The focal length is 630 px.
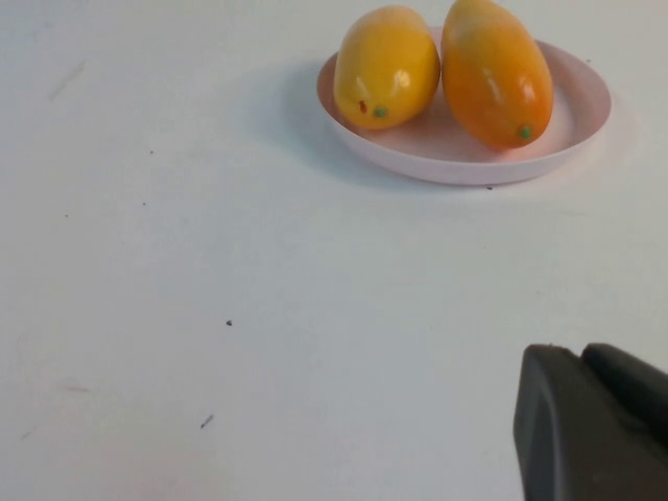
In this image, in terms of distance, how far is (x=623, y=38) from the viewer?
501 millimetres

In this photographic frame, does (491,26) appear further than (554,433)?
Yes

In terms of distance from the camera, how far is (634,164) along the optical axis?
37.2 centimetres

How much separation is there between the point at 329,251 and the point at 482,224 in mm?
84

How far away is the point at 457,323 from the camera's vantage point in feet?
0.933

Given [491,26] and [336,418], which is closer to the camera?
[336,418]

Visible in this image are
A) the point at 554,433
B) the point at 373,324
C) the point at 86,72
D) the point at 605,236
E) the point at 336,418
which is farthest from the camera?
the point at 86,72

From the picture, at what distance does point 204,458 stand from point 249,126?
0.237m

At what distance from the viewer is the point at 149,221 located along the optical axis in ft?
1.120

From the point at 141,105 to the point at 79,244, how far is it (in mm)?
142

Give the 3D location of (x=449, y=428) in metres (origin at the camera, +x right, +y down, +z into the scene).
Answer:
(0.046, 0.066, 0.244)

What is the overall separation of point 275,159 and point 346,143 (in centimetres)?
4.5

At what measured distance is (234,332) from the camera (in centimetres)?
28.3

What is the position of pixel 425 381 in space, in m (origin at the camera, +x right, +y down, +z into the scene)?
(0.039, 0.051, 0.261)

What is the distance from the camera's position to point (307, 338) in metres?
0.279

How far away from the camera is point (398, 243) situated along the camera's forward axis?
0.325 metres

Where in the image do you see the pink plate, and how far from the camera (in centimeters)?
(573, 110), 40.8 centimeters

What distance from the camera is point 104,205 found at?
35.2 centimetres
